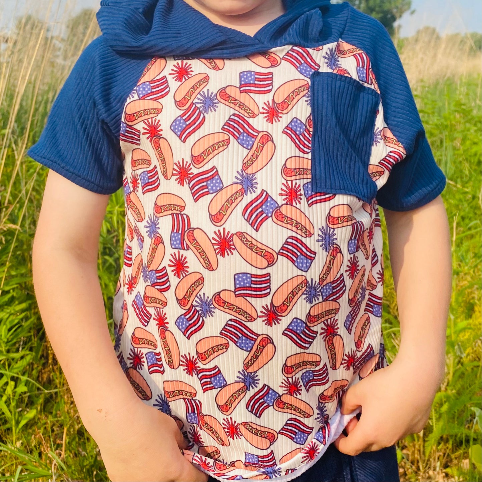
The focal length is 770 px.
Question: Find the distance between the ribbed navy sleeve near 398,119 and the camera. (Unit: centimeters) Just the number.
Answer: 77.0

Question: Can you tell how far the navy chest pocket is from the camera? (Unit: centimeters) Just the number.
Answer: 75.1

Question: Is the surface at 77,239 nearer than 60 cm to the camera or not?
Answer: No

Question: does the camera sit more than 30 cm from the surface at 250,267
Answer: Yes

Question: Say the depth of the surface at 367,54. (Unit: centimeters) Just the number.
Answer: 76.9

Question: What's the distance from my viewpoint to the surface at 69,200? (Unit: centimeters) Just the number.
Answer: 76.8

